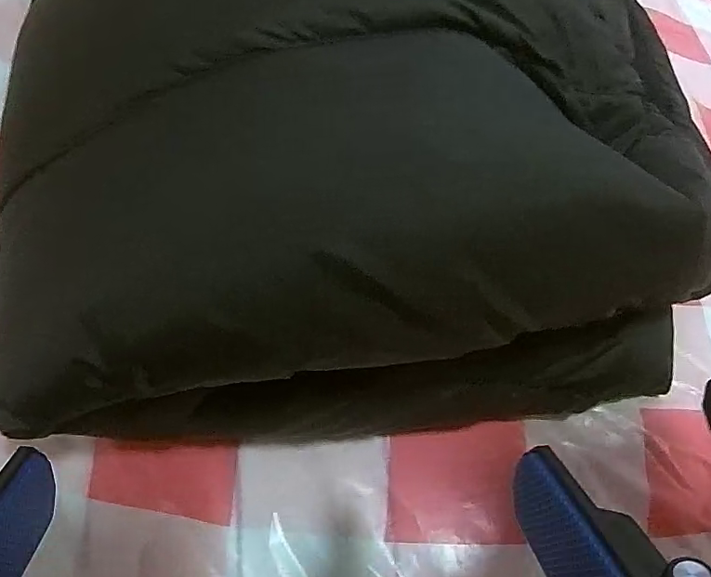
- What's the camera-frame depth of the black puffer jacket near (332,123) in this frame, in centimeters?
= 12.1
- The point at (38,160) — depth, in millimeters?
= 136
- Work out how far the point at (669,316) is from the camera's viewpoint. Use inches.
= 8.8
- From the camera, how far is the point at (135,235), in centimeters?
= 12.1
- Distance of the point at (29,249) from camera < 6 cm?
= nope
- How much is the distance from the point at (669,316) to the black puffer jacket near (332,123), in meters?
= 0.183
